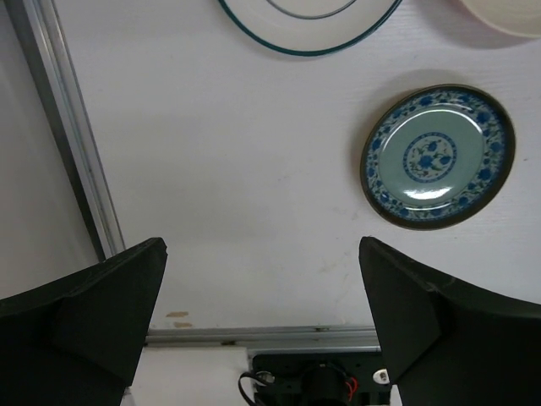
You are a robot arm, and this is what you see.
[request] Give me the depth of the teal plate near (438,156).
a. 7.4 cm b. 15.9 cm c. 33.8 cm d. 3.5 cm
[reply] c
[request] Let me know the depth of the surface at (476,59).
a. 60.3 cm b. 30.9 cm c. 117.6 cm d. 229.6 cm
[reply] b
[request] I'd like to know the distance between the surface at (13,112) and the teal plate near (438,156).
a. 27.5 cm b. 46.3 cm c. 78.0 cm d. 131.5 cm
[reply] b
[request] Distance of the surface at (162,133) relative to the surface at (527,203)?
a. 40.7 cm b. 24.4 cm
[reply] a
[request] Which of the surface at (162,133) and the surface at (410,382) is the camera farther from?
a. the surface at (410,382) b. the surface at (162,133)
[reply] b
